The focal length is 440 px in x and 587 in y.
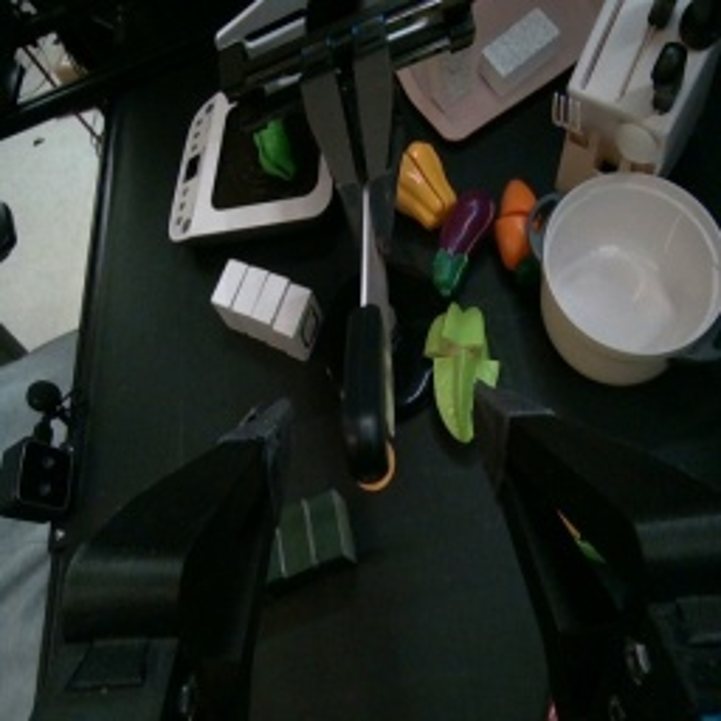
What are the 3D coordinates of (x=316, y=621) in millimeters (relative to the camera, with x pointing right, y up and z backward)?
(-34, -145, -324)

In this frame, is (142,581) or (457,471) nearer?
(142,581)

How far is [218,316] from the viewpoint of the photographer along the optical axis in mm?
449

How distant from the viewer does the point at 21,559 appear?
389 millimetres

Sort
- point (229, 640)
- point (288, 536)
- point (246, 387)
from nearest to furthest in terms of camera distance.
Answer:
point (229, 640) < point (288, 536) < point (246, 387)

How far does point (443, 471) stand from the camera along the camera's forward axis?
1.138 feet

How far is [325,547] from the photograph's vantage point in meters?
0.305

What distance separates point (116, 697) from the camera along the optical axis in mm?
65

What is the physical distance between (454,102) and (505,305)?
20.1 cm

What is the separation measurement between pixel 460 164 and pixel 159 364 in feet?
1.131

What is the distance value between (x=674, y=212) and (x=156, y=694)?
40.0 cm

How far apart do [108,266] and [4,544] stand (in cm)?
23.8

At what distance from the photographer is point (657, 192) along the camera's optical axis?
0.338 metres

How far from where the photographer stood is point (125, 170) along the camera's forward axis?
572 mm

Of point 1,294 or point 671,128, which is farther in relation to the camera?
point 1,294

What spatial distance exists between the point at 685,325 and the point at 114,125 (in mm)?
696

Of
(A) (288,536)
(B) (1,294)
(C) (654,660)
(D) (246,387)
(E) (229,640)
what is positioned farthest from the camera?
(B) (1,294)

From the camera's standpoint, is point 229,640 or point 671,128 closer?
point 229,640

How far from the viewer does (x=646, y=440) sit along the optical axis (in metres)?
0.327

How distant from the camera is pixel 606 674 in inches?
3.24

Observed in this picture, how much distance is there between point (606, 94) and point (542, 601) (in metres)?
0.330

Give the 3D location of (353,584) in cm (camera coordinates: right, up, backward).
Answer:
(-0.7, -12.6, -32.8)

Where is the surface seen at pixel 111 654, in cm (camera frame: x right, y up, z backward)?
(-4.0, -3.5, -6.9)
